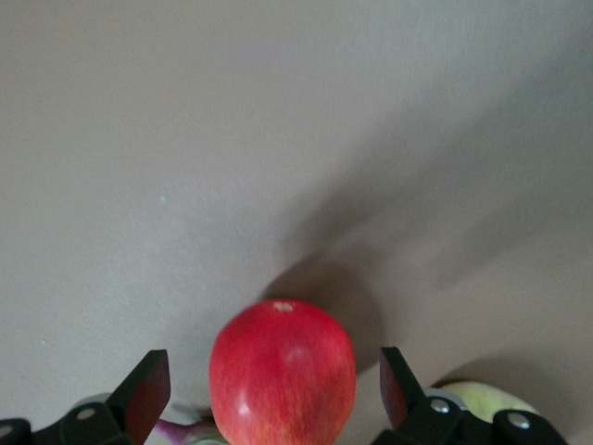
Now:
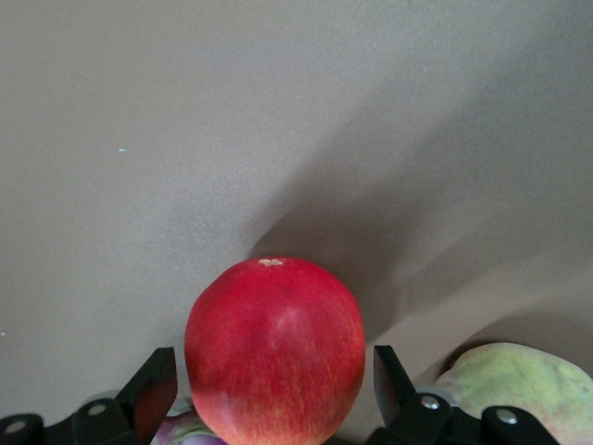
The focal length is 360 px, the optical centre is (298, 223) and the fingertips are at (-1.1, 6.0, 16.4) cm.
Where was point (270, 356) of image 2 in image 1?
[280, 386]
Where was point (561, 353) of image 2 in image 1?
[522, 395]
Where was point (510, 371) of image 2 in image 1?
[474, 408]
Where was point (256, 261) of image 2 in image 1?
[271, 305]
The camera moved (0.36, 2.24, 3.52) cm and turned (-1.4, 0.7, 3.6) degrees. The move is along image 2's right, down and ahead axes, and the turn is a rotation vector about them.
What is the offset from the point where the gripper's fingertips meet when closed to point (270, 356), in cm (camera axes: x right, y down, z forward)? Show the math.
Match in image 1: (280, 386)
Lens distortion: small
With the camera's turn undone = (280, 386) rotated by (1.4, -0.7, -3.6) degrees = (286, 377)
Shift in y = 377 - 356 = 21 px
Pixels from centre = 377 - 223 = 154 px
Depth = (focal length * move down - pixels from centre * move ahead) / shift = (360 * 2.24 - 154 * 3.52) / 21 = (806.4 - 542.08) / 21 = 264.32 / 21 = 12.6 cm
Right of the camera = (x - centre x) * depth / focal length = (270 - 298) * 12.6 / 360 = -1.0 cm
Down from the camera = (y - centre y) * depth / focal length = (356 - 223) * 12.6 / 360 = 4.7 cm
From the fingertips = (right, down, depth) - fingertips = (-1.0, 4.7, 12.6) - (-1.1, 6.0, 16.4) = (0.1, -1.3, -3.8) cm
If I closed now, would that point be between the fingertips? maybe
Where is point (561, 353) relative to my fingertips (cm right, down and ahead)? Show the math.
Match in image 1: (522, 395)
Lens distortion: small
With the camera's turn undone = (522, 395) rotated by (1.4, -0.7, -3.6) degrees = (523, 369)
Shift in x = 523 - 561 = -38 px
Pixels from centre = 523 - 298 = 225 px
Depth = (focal length * move right - pixels from centre * move ahead) / shift = (360 * 0.36 - 225 * 3.52) / (-38) = (129.6 - 792) / (-38) = -662.4 / (-38) = 17.4 cm
Right of the camera ~ 12.9 cm
Down from the camera ~ 6.4 cm
From the fingertips = (right, down, depth) - fingertips = (12.9, 6.4, 17.4) - (-1.1, 6.0, 16.4) = (14.0, 0.4, 1.0) cm
If I closed now, would that point be between the fingertips? no
